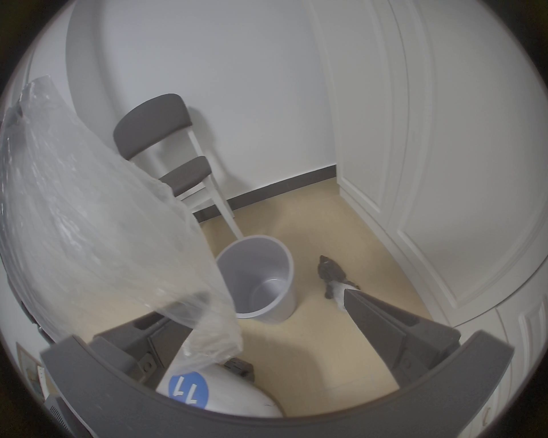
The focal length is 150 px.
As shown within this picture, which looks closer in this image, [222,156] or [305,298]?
[305,298]

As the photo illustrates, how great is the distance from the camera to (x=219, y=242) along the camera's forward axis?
2.656 ft

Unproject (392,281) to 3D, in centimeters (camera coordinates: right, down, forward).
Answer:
(42.4, 21.9, 41.4)

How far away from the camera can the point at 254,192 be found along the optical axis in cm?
96.7

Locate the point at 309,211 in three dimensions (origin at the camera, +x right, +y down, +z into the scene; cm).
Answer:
(19.9, -4.5, 80.3)

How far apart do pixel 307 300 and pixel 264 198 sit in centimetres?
71.3

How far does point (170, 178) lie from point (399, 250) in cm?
88.8

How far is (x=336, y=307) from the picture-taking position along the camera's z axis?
0.42 metres

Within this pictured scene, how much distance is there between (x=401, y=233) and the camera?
38.7cm

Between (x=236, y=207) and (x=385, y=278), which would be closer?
(x=385, y=278)

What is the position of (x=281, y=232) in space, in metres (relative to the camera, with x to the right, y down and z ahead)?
(0.041, 0.064, 0.744)

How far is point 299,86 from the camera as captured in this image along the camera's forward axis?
601 mm

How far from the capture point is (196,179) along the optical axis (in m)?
0.38

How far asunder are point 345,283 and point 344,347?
0.20m

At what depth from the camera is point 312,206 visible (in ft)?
2.71

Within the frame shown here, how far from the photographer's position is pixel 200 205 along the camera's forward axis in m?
0.95

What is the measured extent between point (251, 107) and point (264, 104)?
67mm

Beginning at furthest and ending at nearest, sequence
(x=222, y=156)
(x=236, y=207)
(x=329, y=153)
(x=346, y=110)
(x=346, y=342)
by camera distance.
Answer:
(x=236, y=207) → (x=329, y=153) → (x=222, y=156) → (x=346, y=110) → (x=346, y=342)

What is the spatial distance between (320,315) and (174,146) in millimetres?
1053

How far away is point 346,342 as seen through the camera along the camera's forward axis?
1.091 feet

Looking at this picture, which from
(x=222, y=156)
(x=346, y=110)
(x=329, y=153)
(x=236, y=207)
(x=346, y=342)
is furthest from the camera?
(x=236, y=207)

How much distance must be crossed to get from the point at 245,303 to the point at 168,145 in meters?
0.89
